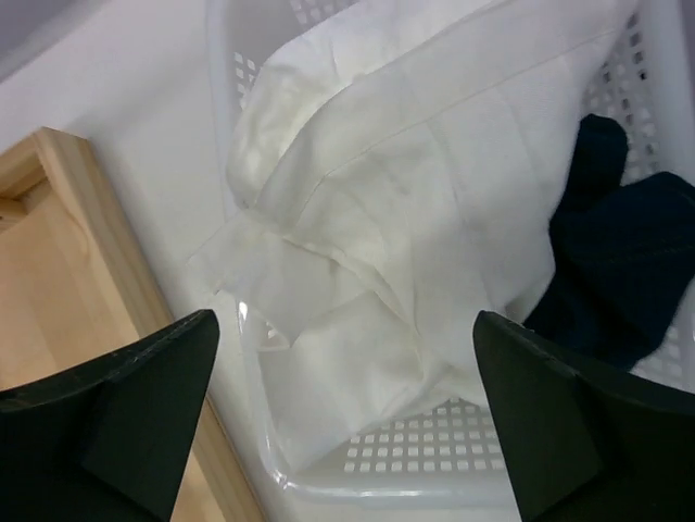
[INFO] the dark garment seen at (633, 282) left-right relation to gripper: right
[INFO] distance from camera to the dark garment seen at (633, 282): 24.9 centimeters
